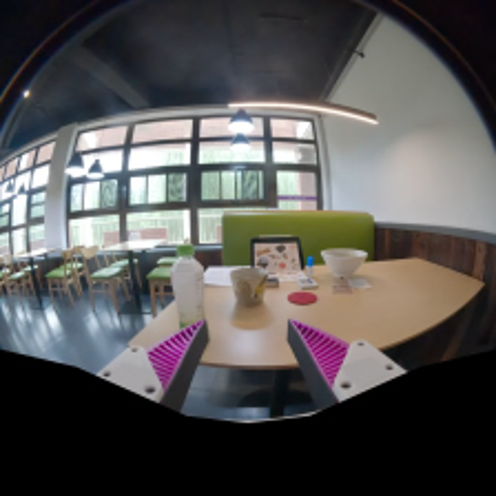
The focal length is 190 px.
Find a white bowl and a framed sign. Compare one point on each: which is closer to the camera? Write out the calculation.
White bowl: pixel (344, 264), depth ≈ 65.3 cm
Framed sign: pixel (275, 253), depth ≈ 91.8 cm
Compare the depths: 65.3 < 91.8
Answer: white bowl
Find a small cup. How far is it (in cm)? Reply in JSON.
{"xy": [246, 284], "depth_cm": 49.2}
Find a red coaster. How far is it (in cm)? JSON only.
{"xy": [304, 295], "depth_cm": 55.5}
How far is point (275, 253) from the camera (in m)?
0.918
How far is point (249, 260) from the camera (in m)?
1.506
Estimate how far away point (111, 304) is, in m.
2.164
